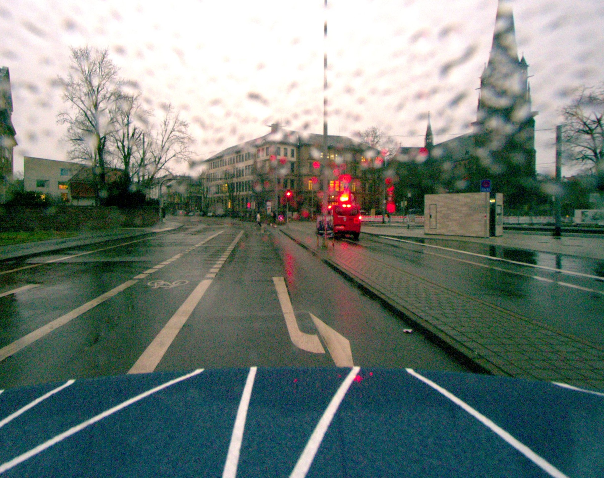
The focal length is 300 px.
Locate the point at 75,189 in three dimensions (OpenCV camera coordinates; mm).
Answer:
(-45620, -9777, 54054)

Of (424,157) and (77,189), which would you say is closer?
(77,189)

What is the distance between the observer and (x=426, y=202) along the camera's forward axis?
22727 millimetres

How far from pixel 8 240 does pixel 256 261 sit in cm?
1473

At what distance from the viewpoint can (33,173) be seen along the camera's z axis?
64.9 metres

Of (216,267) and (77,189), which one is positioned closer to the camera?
(216,267)

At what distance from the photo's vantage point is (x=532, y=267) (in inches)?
427

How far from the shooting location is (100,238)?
18058mm

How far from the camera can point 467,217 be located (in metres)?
21.1

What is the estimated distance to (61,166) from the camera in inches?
2704

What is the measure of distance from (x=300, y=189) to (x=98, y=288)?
6939 centimetres

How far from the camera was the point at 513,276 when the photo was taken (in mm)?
9129

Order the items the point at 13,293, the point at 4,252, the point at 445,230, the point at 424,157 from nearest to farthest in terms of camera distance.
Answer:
the point at 13,293 → the point at 4,252 → the point at 445,230 → the point at 424,157

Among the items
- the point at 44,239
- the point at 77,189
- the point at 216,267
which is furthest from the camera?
the point at 77,189

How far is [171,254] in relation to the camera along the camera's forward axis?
1220 centimetres

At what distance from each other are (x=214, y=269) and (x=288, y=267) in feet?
7.33

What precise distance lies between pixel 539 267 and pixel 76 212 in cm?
3119

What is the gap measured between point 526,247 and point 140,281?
1727cm

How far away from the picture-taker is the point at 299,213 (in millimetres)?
74335

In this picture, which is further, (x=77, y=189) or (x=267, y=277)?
(x=77, y=189)

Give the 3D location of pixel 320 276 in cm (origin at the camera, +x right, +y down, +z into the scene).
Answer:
(40, 94, 803)

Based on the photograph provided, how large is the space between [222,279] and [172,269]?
7.26 feet

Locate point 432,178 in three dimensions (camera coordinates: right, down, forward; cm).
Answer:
(2892, -1408, 7453)
